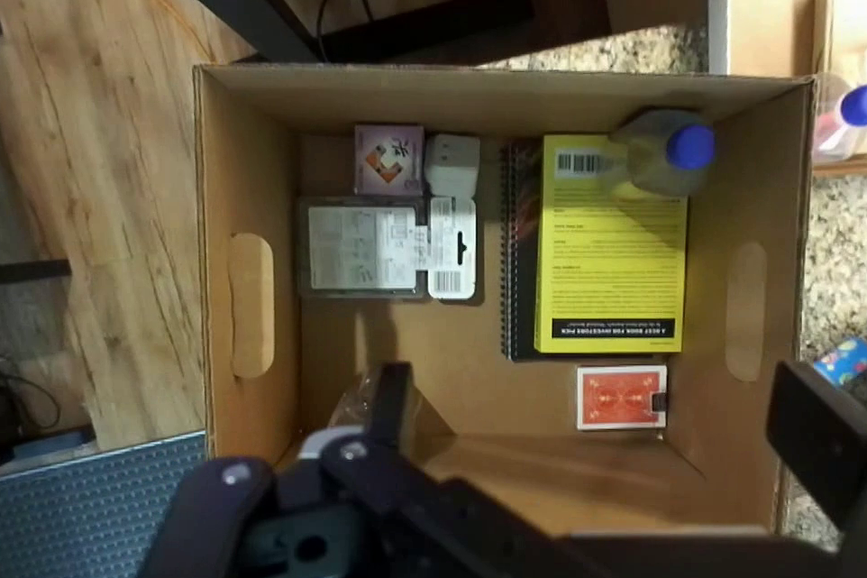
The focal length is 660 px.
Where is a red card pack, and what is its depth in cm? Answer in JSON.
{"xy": [621, 398], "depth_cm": 67.5}
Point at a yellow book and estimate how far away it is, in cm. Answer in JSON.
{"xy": [613, 270], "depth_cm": 63.4}
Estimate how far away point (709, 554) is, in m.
0.094
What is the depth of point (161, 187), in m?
1.436
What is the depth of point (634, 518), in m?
0.488
